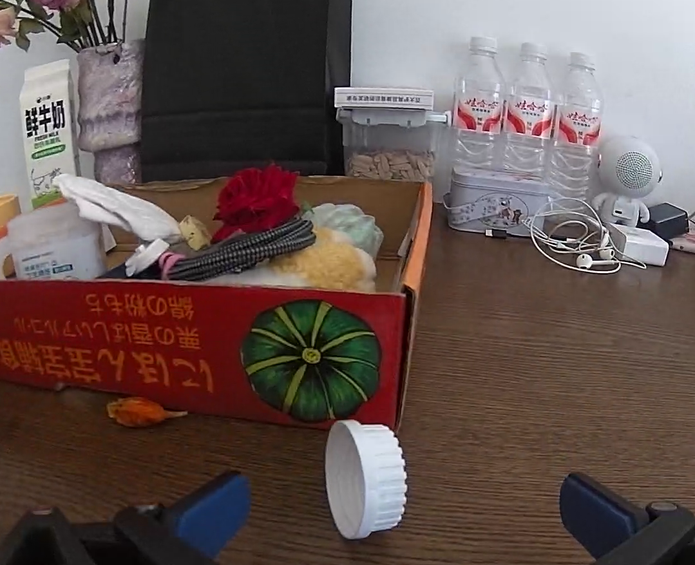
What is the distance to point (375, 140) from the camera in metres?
0.518

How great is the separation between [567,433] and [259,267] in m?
0.176

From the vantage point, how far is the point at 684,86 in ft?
1.629

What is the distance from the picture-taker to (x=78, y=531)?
0.245ft

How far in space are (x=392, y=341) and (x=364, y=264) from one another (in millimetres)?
79

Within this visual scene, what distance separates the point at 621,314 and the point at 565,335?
3.00 inches

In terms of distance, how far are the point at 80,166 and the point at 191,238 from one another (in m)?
0.462

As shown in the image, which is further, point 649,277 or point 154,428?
point 649,277

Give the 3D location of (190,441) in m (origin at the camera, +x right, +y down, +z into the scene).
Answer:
(-0.073, 0.070, 0.202)

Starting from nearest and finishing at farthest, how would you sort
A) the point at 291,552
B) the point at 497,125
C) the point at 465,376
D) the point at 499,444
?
the point at 291,552, the point at 499,444, the point at 465,376, the point at 497,125

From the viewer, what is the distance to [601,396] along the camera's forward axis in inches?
9.17

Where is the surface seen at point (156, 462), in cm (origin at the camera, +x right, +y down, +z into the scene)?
(-8.6, 7.5, 18.9)

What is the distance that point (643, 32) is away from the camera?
1.598 feet

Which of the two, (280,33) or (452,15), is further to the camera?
(452,15)

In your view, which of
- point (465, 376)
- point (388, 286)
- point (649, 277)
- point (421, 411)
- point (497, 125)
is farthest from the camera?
point (497, 125)

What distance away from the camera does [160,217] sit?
0.316m

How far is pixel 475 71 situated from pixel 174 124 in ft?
1.236

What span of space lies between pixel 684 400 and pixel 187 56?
24.16 inches

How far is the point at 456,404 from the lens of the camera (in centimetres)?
23.0

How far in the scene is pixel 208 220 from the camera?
42.5 cm

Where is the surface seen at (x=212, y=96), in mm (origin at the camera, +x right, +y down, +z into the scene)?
(-168, -231, 542)

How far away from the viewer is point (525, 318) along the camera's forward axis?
0.318 m

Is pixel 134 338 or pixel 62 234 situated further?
pixel 62 234
